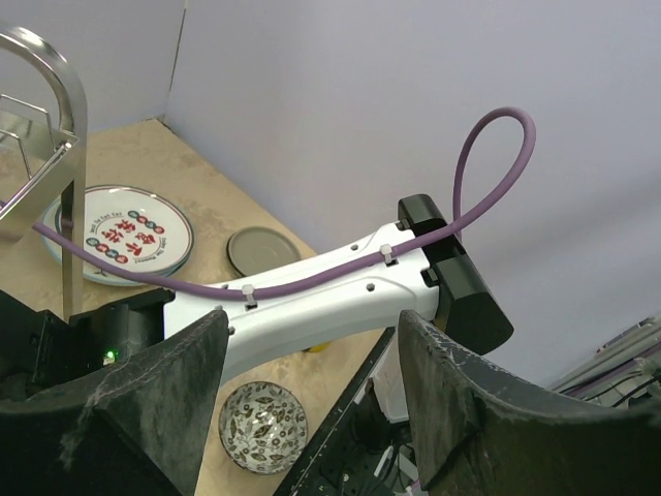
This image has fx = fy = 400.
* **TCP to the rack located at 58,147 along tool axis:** 15 cm.
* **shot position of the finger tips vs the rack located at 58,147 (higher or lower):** Lower.
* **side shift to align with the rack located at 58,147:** Left: 17 cm.
